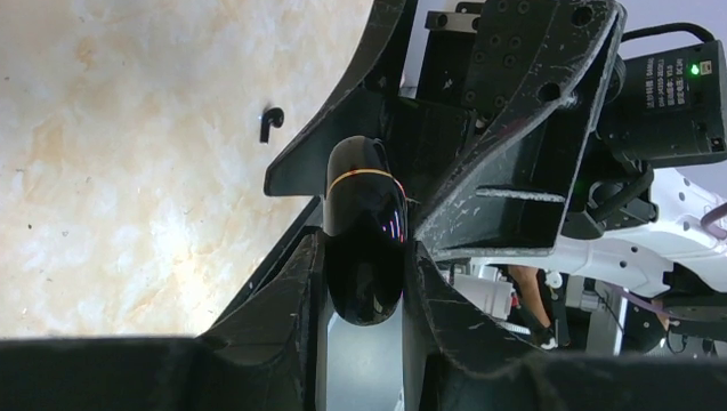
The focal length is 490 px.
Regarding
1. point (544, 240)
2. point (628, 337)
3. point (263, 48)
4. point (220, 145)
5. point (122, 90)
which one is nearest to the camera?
point (544, 240)

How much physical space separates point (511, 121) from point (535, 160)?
0.034 meters

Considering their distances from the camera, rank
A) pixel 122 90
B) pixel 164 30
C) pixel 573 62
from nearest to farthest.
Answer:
pixel 573 62 → pixel 122 90 → pixel 164 30

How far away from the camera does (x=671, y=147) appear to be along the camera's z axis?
247 mm

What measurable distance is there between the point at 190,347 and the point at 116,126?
25.5 cm

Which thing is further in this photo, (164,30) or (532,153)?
(164,30)

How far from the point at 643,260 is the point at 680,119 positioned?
28.5 centimetres

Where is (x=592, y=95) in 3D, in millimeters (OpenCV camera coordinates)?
(90, -43, 192)

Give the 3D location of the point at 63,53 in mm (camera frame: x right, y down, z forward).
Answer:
(-141, -71, 227)

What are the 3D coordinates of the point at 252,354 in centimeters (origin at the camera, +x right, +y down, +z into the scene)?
(-1.5, 2.0, 6.8)

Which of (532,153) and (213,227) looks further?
(213,227)

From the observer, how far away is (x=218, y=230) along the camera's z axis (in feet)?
1.178

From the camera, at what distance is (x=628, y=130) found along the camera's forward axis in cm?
25.4

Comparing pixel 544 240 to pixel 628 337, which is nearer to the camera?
pixel 544 240

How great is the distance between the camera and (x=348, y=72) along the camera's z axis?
0.230m

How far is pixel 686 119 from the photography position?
23.9cm

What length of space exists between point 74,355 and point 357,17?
0.558 metres

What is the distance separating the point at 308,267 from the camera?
0.376 feet

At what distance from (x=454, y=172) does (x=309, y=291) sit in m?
0.085

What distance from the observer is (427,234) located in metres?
0.161

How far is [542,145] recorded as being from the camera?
20.2 centimetres

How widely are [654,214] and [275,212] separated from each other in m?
0.294

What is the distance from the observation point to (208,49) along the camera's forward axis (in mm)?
322
